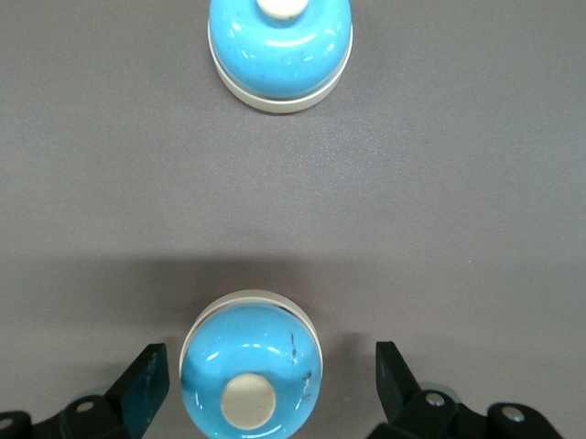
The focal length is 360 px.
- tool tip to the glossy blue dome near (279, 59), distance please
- 12.5 centimeters
